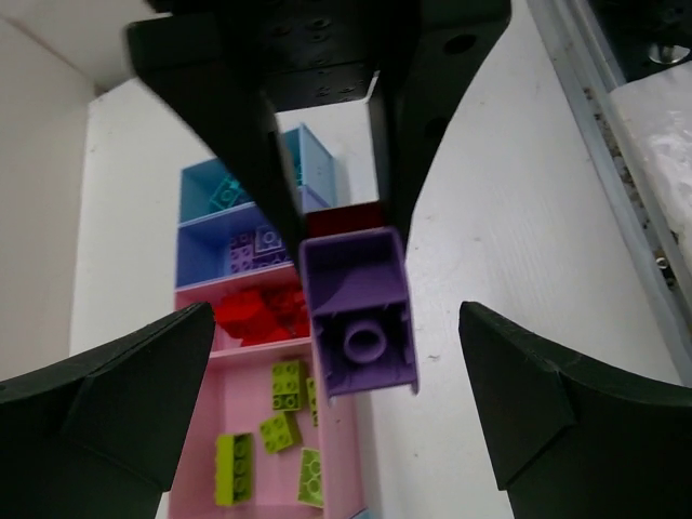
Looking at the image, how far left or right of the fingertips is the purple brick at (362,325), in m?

Should be 0.010 metres to the right.

